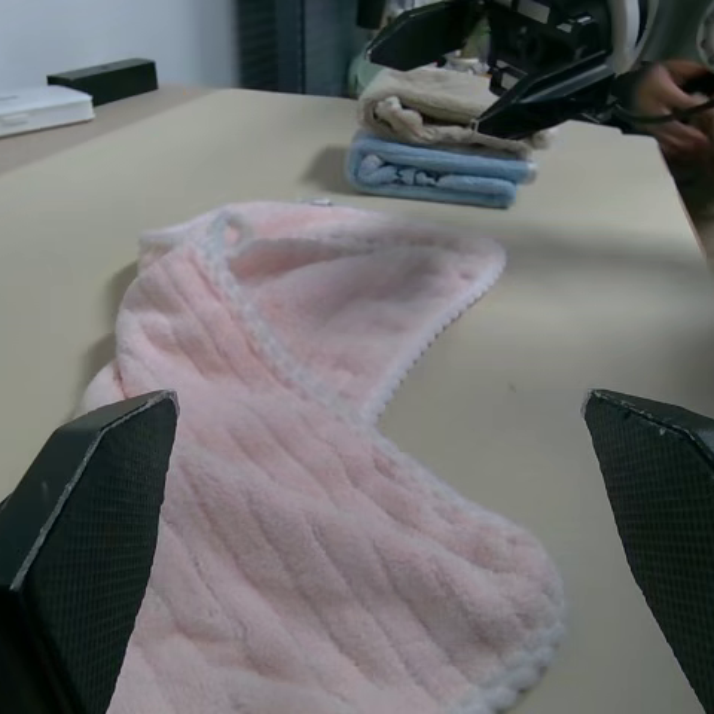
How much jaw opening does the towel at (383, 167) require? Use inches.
1.7 in
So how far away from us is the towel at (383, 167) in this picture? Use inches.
19.8 in
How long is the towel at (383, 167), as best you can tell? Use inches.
5.7 in
